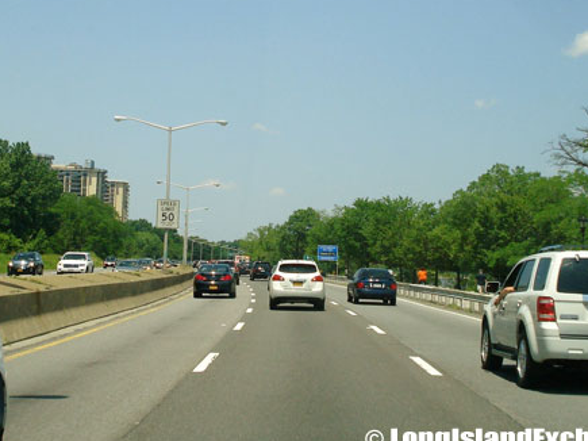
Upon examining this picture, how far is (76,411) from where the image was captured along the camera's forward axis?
808cm

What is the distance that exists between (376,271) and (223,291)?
23.6 feet

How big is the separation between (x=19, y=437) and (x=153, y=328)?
12.3 meters

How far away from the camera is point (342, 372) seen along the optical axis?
1140 centimetres

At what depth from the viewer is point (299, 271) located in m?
27.4

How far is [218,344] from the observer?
1534 centimetres

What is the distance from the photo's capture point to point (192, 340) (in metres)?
16.1

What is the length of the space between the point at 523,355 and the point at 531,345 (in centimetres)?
42

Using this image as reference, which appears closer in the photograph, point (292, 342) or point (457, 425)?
point (457, 425)

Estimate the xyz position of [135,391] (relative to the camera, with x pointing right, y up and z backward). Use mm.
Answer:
(-1870, -2023, -9478)

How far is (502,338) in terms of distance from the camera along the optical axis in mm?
11463

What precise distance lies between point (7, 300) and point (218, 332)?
512 centimetres

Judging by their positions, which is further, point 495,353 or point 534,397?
point 495,353

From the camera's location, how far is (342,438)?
691 cm

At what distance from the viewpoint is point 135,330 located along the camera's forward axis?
18.1 m

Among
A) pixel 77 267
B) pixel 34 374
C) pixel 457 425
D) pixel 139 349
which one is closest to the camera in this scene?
pixel 457 425

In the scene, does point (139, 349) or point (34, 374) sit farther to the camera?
point (139, 349)

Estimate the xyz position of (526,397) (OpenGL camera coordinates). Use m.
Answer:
(2.80, -2.12, -9.54)

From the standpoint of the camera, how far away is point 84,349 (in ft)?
45.8

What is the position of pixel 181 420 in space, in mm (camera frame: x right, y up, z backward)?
(-1077, -1915, -7686)

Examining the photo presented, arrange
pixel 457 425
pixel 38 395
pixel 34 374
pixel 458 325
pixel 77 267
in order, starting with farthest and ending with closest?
pixel 77 267 → pixel 458 325 → pixel 34 374 → pixel 38 395 → pixel 457 425

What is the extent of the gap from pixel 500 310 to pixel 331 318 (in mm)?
12107

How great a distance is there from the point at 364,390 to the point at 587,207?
71.4 meters
